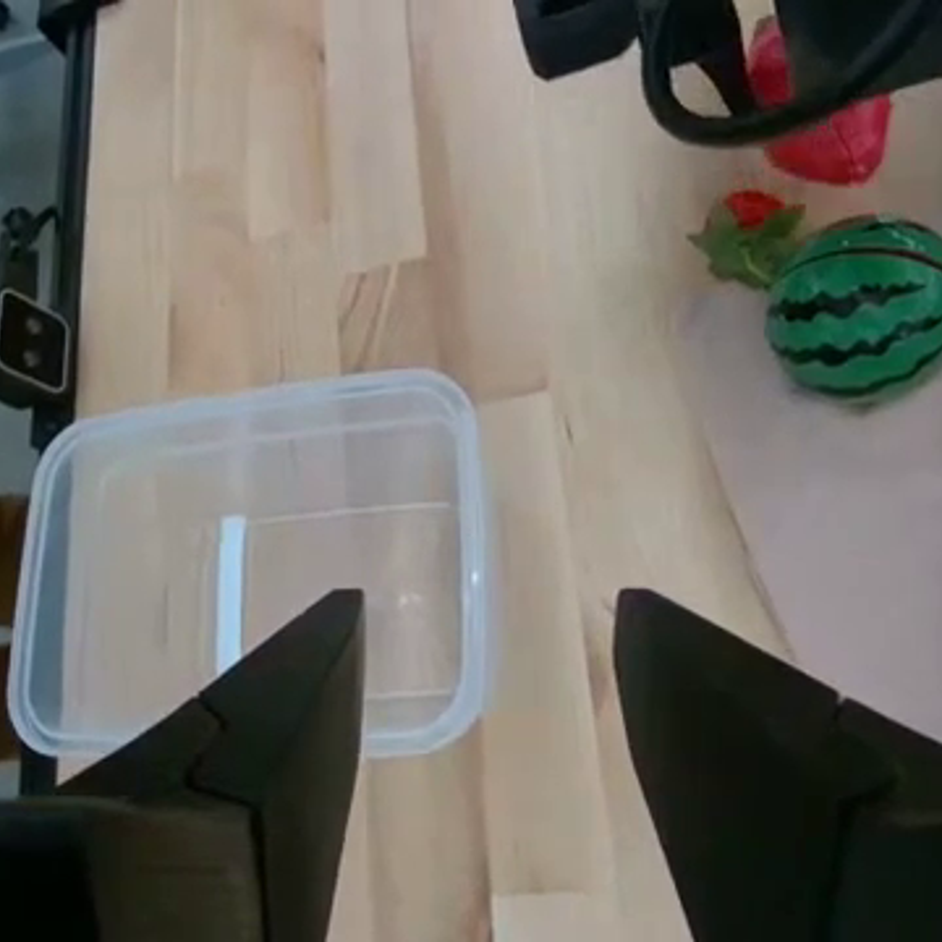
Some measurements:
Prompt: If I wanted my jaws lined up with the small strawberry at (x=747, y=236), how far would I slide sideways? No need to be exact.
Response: 111 mm right

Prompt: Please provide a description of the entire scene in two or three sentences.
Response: An empty, translucent rectangular container rests on a light wooden tabletop, with two dark gripper fingers in the foreground. To the right are a green object with dark stripes resembling a watermelon, a small red object with green leaves, and a larger red object partly hidden behind dark equipment. A pale, flat material covers part of the table on the right side.

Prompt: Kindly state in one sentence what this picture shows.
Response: The picture shows a wooden tabletop holding an empty translucent container and several fruit-like objects, viewed from above between two dark gripper fingers.

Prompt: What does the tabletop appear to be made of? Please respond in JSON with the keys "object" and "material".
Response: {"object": "tabletop", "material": "wood"}

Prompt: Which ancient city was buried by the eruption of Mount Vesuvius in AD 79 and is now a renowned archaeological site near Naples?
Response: Pompeii

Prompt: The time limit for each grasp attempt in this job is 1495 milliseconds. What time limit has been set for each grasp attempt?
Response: The time limit for each grasp attempt is 1495 milliseconds.

